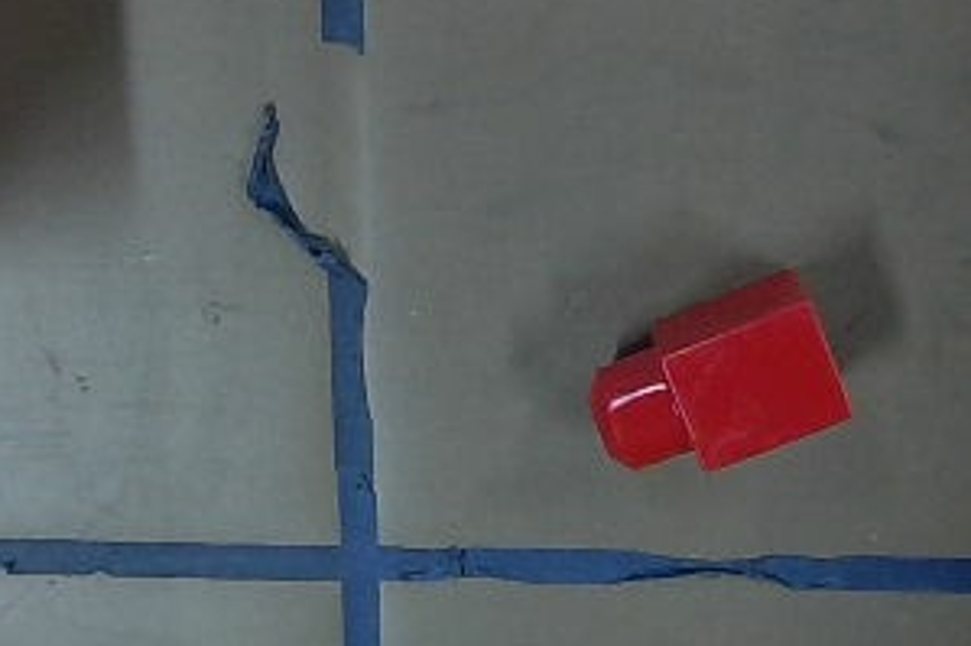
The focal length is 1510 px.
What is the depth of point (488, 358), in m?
0.380
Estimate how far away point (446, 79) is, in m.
0.361
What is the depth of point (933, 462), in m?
0.381
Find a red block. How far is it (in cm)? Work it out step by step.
Location: (735, 381)
Endpoints: (599, 430), (826, 341)
Apparent size = √((826 - 599)² + (430 - 341)²) = 244 px
Actual size ≈ 5.6 cm
Distance = focal length · actual size / apparent size = 1510 · 5.6 / 244 = 34.7 cm
